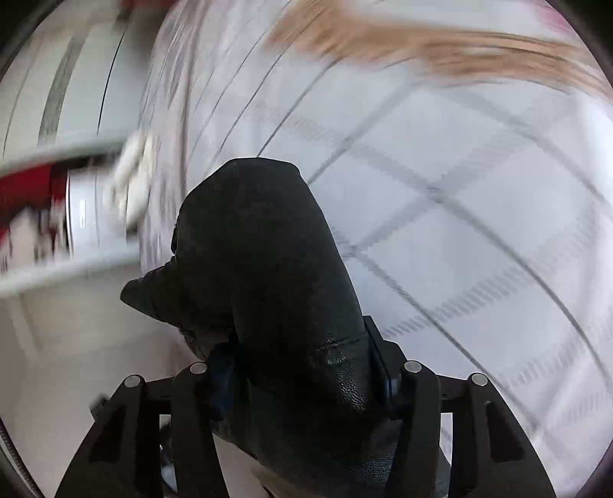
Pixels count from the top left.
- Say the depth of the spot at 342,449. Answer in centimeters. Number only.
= 7.2
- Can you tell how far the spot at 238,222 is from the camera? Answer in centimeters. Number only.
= 10.3
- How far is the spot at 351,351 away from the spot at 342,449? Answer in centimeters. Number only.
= 4.1
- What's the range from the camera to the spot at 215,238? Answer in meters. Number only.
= 0.107
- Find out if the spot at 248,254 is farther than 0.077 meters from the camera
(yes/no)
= Yes
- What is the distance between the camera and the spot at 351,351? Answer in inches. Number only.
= 3.7
